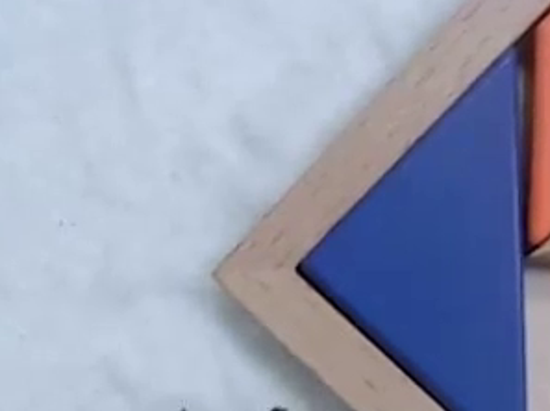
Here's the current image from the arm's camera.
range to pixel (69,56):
150 mm
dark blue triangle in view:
1
